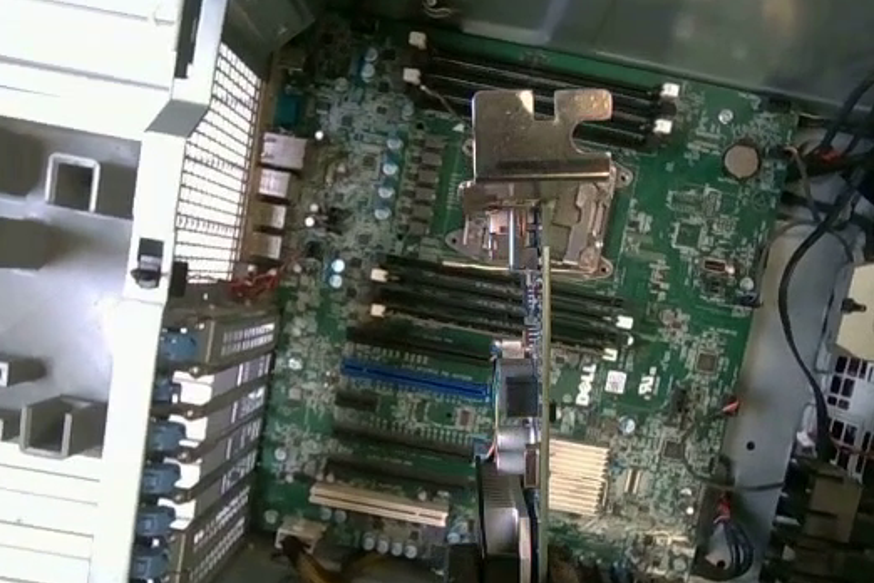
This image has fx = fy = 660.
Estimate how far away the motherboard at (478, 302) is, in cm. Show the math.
Physical size ≈ 28.9 cm
Endpoints: (279, 269), (744, 348)
Size in the image = √((744 - 279)² + (348 - 269)²) = 472 px
Distance = focal length · physical size / size in the image = 660 · 28.9 / 472 = 40.4 cm
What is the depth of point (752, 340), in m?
0.416
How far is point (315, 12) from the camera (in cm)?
34.1
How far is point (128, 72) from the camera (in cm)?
40.8
